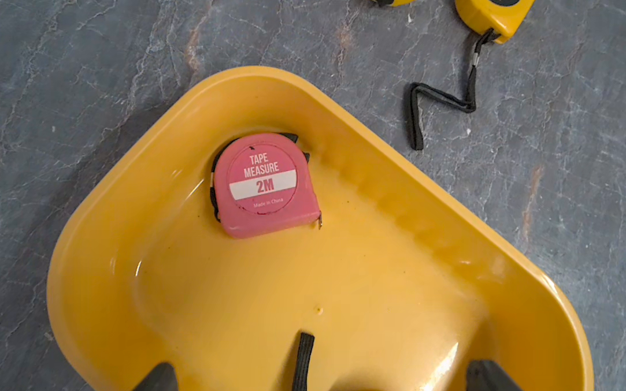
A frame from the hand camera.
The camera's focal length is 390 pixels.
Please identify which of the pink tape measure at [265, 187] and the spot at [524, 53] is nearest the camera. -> The pink tape measure at [265, 187] is nearer the lens.
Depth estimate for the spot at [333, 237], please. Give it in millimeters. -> Depth: 252 mm.
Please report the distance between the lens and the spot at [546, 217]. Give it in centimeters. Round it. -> That's 27 cm.
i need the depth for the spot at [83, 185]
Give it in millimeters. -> That's 250 mm.
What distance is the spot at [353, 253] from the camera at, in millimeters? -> Maybe 252 mm.
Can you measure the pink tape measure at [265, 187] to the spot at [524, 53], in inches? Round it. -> Close to 9 in.
